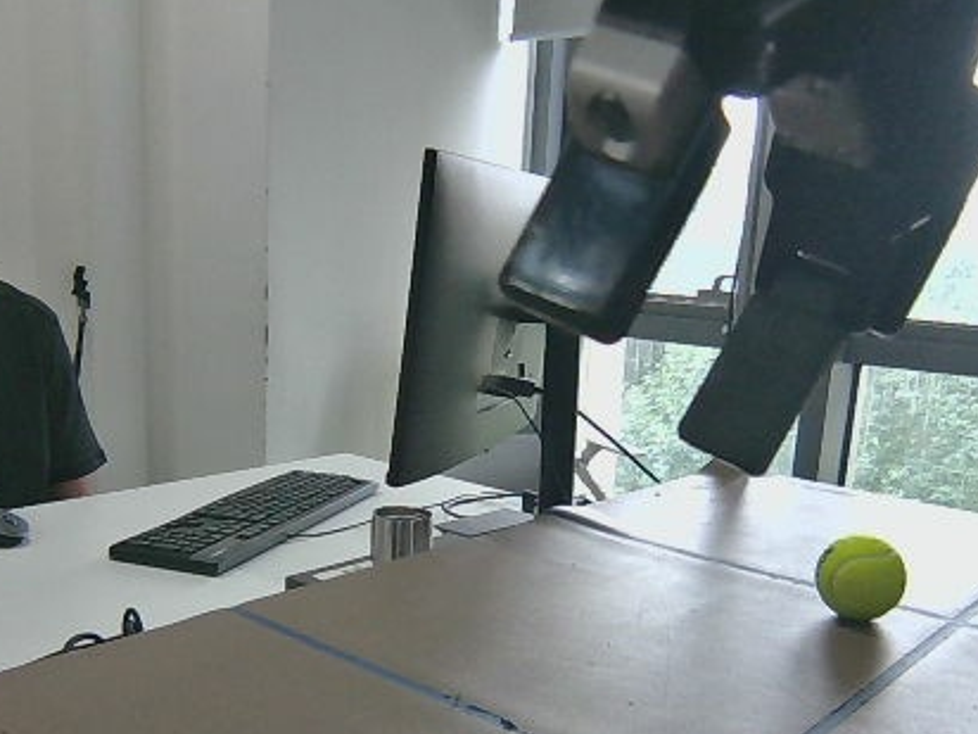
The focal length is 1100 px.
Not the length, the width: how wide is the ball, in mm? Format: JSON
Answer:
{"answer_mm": 65}
